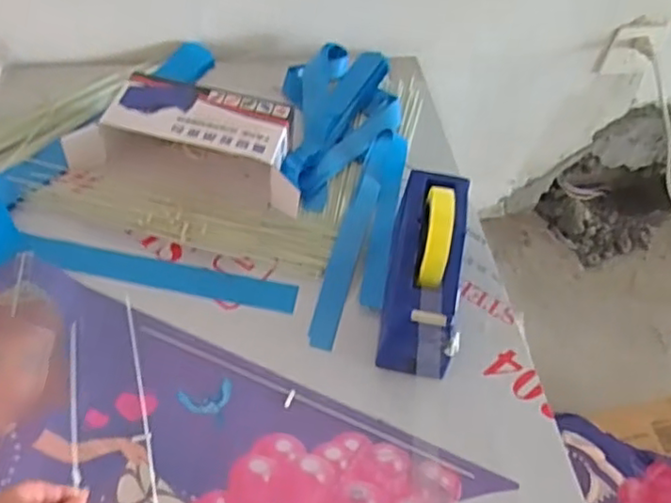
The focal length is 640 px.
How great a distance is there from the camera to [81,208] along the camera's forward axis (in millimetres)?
745

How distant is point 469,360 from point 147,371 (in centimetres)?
32.8

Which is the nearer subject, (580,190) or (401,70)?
(401,70)

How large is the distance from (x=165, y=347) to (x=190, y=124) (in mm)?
262

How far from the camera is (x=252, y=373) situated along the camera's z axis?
0.645 meters

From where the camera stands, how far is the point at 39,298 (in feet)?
2.168

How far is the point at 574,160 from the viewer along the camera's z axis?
4.283ft

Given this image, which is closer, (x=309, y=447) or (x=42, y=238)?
(x=309, y=447)

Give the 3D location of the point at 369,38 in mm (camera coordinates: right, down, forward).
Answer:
(50, -326, 995)

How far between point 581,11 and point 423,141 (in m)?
0.355

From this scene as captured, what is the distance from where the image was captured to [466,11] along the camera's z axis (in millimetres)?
964

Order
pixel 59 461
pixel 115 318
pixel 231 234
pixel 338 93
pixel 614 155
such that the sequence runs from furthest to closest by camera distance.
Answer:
pixel 614 155 > pixel 338 93 > pixel 231 234 > pixel 115 318 > pixel 59 461

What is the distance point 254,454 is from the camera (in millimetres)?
592

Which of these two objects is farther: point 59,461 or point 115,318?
point 115,318

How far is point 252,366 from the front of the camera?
650 millimetres

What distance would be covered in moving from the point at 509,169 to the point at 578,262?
248 mm

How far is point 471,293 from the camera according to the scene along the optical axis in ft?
2.398

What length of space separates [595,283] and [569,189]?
22.8 cm

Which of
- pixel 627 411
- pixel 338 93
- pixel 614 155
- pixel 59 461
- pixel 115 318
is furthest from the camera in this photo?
pixel 614 155

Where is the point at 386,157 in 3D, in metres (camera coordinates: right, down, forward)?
(0.063, -0.120, 0.828)

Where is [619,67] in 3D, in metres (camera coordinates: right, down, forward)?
(0.467, -0.304, 1.103)

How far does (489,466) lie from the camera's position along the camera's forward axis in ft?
2.016

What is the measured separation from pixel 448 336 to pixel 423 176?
187 millimetres
